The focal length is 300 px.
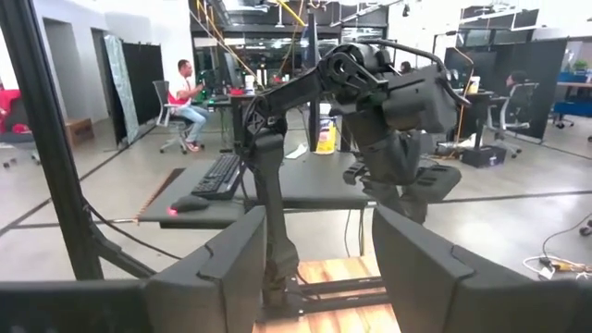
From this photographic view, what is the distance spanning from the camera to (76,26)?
16.782 feet

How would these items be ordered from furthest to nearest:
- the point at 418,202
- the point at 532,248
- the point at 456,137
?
the point at 456,137 → the point at 532,248 → the point at 418,202

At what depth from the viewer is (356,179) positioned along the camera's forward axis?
484mm

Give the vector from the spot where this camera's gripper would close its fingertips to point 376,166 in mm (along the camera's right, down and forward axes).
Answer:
(105, -22, 303)

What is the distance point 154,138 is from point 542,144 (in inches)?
271.52

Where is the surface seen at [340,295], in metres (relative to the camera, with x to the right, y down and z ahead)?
(0.118, 0.312, 0.731)

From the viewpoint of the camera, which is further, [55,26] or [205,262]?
[55,26]

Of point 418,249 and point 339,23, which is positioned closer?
point 418,249

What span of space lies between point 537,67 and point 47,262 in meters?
6.197

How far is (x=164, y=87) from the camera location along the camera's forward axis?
4778mm

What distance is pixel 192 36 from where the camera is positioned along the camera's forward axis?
5181 millimetres

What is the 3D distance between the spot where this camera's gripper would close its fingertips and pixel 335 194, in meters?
0.860

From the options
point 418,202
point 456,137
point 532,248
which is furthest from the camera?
point 456,137

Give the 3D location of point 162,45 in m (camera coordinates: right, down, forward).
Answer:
(-2.339, -2.200, 5.332)

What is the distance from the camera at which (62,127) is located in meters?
0.498

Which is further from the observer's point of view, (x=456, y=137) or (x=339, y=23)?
(x=339, y=23)

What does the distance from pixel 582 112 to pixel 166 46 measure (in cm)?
757.5

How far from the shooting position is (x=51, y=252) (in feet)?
7.680

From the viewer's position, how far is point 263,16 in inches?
202.05

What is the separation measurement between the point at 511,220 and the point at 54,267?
3857 mm

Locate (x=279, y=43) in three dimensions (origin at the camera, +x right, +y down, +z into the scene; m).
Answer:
(-0.221, -2.123, 5.091)

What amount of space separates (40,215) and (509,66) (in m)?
6.116

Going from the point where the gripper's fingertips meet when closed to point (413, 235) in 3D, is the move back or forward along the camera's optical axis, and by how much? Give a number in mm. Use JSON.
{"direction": "back", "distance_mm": 28}

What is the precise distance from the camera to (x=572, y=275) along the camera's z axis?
2057 mm

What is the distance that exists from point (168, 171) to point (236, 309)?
13.969 ft

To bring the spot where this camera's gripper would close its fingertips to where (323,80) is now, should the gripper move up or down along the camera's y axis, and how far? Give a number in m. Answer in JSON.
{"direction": "up", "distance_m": 0.142}

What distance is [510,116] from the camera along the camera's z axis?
14.625ft
